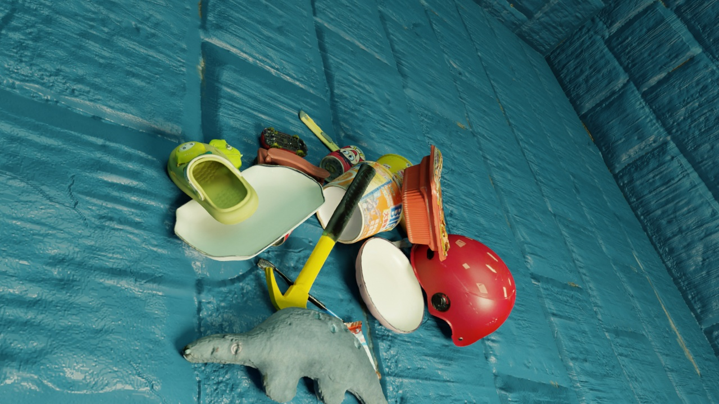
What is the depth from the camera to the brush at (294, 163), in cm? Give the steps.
Edge pixels: (257, 152), (329, 175)
Physical size across the line of sight ≈ 14.4 cm
Size in pixels = √((329 − 257)² + (175 − 152)²) = 76 px
Focal length ≈ 520 px
Distance from the camera = focal length × physical size / size in pixels = 520 × 14.4 / 76 = 98.5 cm
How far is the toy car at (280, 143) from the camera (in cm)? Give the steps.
Edge pixels: (260, 136), (306, 146)
Physical size across the line of sight ≈ 9.6 cm
Size in pixels = √((306 − 260)² + (146 − 136)²) = 47 px
Distance from the camera = focal length × physical size / size in pixels = 520 × 9.6 / 47 = 106.2 cm
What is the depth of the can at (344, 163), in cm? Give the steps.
Edge pixels: (325, 180), (365, 156)
Physical size across the line of sight ≈ 10.0 cm
Size in pixels = √((365 − 325)² + (180 − 156)²) = 47 px
Distance from the camera = focal length × physical size / size in pixels = 520 × 10.0 / 47 = 110.6 cm
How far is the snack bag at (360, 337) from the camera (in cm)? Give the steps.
Edge pixels: (346, 322), (380, 378)
Physical size across the line of sight ≈ 11.2 cm
Size in pixels = √((380 − 346)² + (378 − 322)²) = 66 px
Distance from the camera = focal length × physical size / size in pixels = 520 × 11.2 / 66 = 88.2 cm
